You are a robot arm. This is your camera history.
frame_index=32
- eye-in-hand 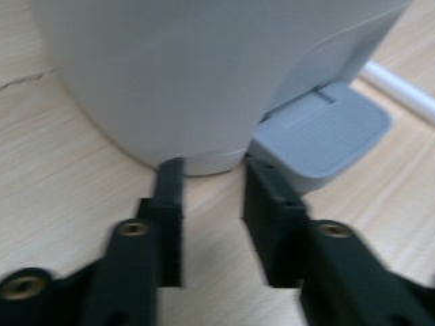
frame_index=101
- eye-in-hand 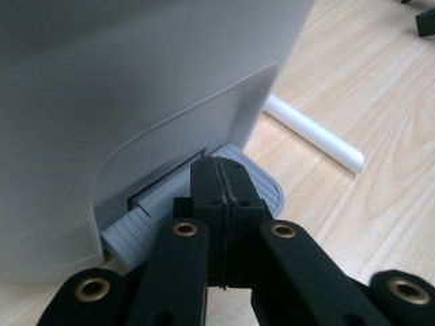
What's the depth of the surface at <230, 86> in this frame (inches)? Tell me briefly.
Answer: Approximately 3.1in.
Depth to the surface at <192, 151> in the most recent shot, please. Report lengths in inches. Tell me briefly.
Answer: The camera is 3.9in from the surface at <192, 151> in the most recent shot.
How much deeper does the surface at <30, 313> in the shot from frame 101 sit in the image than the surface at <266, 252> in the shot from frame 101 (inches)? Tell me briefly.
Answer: Close to 1.4in.
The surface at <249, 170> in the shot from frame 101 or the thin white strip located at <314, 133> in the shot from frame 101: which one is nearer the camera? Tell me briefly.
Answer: The surface at <249, 170> in the shot from frame 101.
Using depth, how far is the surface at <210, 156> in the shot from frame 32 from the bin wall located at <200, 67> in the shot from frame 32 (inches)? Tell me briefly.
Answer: Roughly 1.8in in a straight line.
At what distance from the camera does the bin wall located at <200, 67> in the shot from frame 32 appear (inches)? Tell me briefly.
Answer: That's 3.8in.
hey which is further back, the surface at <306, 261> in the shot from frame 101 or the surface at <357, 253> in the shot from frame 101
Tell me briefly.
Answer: The surface at <357, 253> in the shot from frame 101 is more distant.
